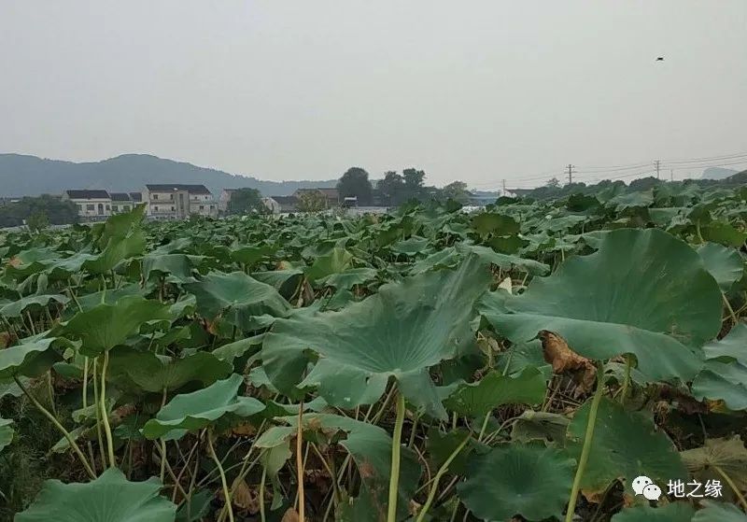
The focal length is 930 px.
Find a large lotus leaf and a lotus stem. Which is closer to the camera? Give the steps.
Large lotus leaf: pixel (621, 303), depth ≈ 220.9 cm
Lotus stem: pixel (105, 413), depth ≈ 273.1 cm
Compare the depths: 220.9 < 273.1
Closer: large lotus leaf
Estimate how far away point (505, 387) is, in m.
2.263
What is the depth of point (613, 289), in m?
2.241
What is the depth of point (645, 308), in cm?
218.4
